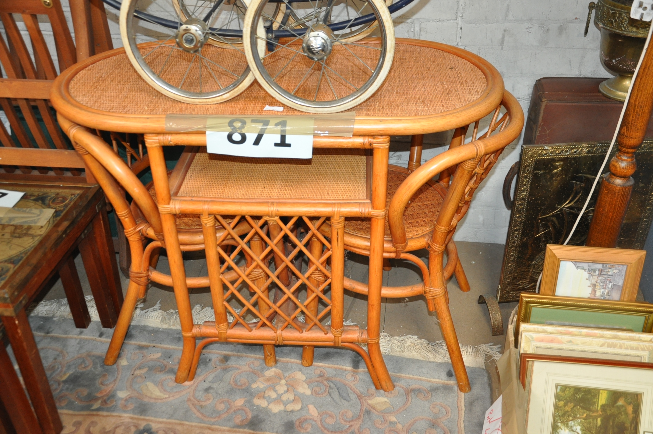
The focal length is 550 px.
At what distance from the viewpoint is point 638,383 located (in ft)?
3.91

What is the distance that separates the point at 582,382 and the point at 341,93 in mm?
824

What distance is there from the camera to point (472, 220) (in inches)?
79.0

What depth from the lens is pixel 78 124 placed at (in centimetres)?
120

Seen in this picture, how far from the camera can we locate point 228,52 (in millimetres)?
1365

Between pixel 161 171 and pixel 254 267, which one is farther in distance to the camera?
pixel 254 267

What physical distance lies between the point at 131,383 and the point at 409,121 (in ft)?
3.46

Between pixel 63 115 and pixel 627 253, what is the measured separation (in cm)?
131

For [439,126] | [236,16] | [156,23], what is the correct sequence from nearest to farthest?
[439,126] < [156,23] < [236,16]

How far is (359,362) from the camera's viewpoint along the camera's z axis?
158cm

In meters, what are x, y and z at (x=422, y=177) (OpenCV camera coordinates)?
(0.20, -0.08, 1.14)

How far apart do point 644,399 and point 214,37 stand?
129 centimetres

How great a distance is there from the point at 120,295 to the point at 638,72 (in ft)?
4.99

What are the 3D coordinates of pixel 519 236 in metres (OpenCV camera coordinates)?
(0.56, 0.06, 1.61)

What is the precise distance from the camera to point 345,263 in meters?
1.95

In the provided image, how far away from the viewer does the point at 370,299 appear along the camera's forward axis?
4.37ft

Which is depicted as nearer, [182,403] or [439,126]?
[439,126]

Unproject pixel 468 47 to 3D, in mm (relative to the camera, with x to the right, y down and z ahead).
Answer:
(423, -506, 1641)

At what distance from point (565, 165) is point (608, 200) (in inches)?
9.5

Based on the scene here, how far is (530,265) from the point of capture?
1670mm

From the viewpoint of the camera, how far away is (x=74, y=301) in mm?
1634

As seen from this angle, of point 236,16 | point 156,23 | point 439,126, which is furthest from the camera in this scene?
point 236,16
